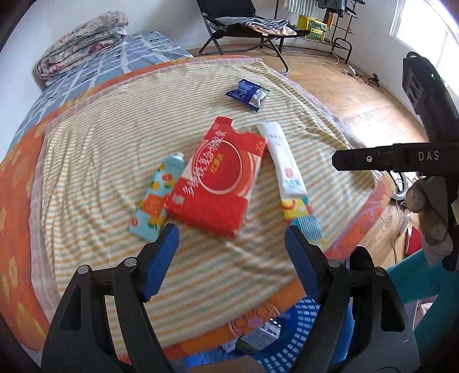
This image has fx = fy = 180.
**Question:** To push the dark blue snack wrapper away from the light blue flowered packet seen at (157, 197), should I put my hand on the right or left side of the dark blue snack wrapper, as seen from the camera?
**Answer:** Left.

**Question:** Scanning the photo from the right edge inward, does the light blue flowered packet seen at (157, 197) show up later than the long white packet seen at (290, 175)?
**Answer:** Yes.

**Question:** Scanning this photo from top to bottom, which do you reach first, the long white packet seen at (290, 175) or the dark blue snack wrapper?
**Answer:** The dark blue snack wrapper.

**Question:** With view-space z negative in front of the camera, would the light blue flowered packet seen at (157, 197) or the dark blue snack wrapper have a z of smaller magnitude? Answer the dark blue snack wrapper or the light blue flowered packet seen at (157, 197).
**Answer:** The light blue flowered packet.

